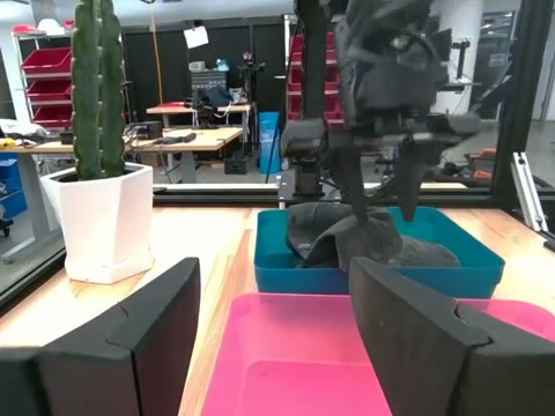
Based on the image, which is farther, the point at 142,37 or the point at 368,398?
the point at 142,37

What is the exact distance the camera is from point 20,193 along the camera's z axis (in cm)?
322.5

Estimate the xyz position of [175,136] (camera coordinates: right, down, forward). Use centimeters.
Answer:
(-68.8, -47.6, 245.8)

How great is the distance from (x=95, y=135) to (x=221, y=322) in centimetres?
28.3

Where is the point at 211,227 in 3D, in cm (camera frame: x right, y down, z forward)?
(-12.4, 3.5, 68.3)

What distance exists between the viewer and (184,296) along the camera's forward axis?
0.083 m

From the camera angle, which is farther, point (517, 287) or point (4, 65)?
point (4, 65)

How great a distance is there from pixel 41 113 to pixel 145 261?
431.4 cm

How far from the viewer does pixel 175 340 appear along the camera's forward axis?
0.253 ft

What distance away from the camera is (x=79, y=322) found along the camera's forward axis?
0.407 meters

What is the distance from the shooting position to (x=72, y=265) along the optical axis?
0.488 meters

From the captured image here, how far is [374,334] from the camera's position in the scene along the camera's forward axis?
9.2cm

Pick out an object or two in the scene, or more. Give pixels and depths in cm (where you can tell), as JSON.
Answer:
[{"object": "dark hat", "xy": [356, 242], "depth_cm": 37.7}, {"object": "blue bin", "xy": [472, 272]}, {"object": "pink bin", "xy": [334, 346], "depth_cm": 35.3}]

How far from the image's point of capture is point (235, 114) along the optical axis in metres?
3.483

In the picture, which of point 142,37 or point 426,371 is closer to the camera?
point 426,371

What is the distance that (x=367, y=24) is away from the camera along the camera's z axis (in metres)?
0.327

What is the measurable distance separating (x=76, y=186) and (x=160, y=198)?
0.382 metres

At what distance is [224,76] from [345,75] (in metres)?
3.646
